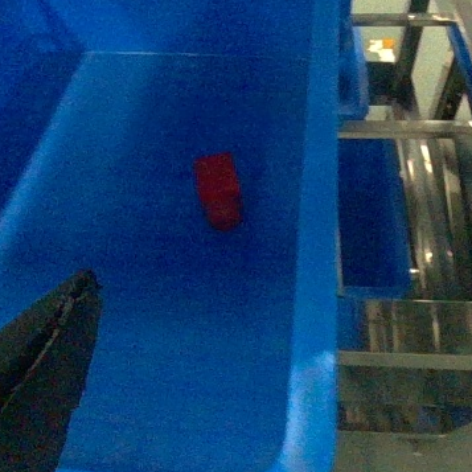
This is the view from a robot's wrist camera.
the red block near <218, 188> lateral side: left
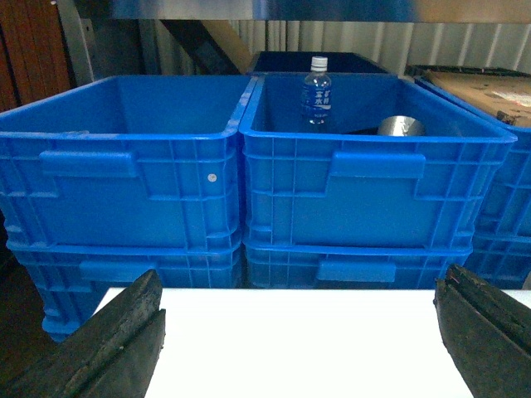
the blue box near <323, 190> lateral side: right
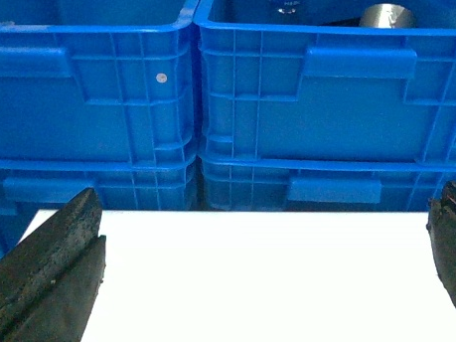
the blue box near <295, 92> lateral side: right
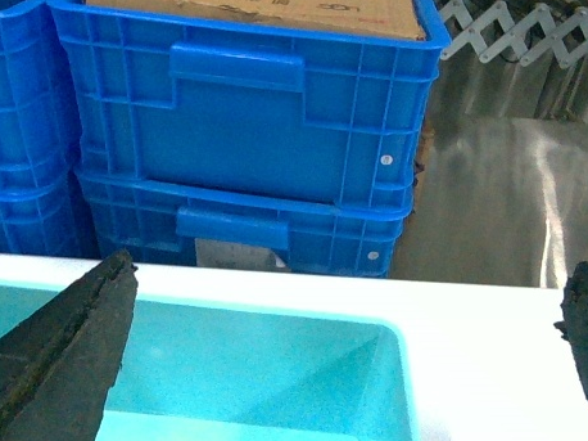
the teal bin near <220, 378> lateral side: left
